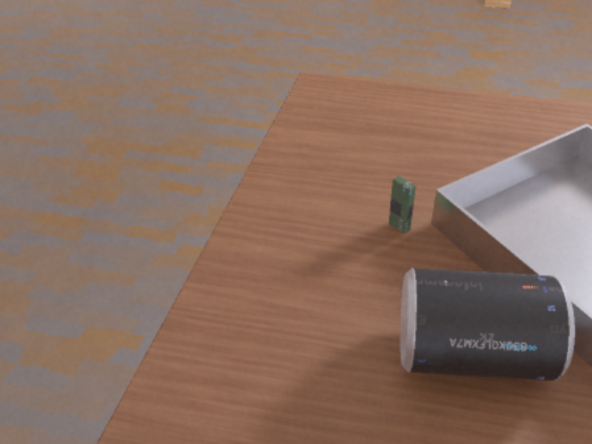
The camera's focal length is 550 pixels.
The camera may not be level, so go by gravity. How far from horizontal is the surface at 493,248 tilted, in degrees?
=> ~89°
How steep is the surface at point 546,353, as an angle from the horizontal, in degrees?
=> ~66°
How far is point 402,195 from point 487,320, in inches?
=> ~6 in
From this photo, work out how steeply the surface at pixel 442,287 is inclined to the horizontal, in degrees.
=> ~0°
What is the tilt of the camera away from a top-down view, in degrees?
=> ~47°
